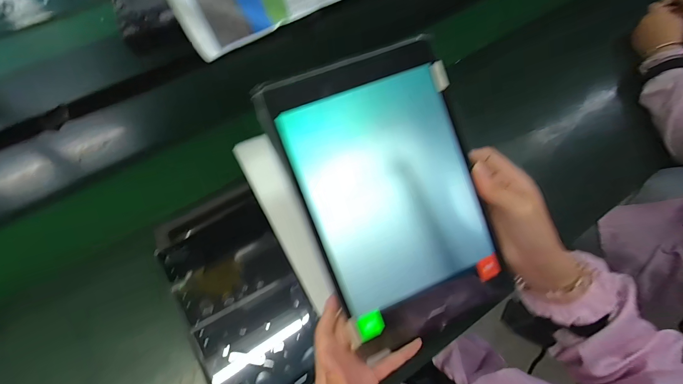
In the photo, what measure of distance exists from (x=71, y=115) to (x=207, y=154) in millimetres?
277

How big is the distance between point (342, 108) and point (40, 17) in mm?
992

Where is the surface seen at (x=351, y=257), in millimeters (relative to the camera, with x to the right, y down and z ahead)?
(9, 59, 274)

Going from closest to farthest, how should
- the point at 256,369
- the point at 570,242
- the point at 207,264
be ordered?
1. the point at 256,369
2. the point at 207,264
3. the point at 570,242

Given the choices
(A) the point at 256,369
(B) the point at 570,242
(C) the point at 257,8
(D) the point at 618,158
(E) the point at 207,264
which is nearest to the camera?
(C) the point at 257,8

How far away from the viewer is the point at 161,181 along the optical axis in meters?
0.59

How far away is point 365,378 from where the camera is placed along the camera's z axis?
0.911 ft

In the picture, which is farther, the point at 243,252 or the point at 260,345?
the point at 243,252

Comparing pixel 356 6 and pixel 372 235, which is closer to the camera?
pixel 372 235

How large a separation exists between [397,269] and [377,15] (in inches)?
27.29

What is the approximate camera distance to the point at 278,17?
28.2 centimetres

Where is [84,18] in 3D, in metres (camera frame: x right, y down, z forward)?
(-0.663, -0.447, 0.772)

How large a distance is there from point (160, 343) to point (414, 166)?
1.361 feet

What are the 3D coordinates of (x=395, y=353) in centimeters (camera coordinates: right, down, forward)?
(5.1, 15.4, 28.7)

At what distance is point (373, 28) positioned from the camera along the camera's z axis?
2.497ft

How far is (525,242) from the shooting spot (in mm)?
272

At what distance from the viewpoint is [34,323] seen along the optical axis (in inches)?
17.41

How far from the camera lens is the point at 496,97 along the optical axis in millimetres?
893

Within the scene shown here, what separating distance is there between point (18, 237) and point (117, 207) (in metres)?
0.13

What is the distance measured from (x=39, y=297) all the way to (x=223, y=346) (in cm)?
31.9

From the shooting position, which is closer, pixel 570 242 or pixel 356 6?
pixel 356 6

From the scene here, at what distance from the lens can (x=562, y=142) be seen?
761 mm

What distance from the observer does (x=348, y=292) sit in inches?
10.59
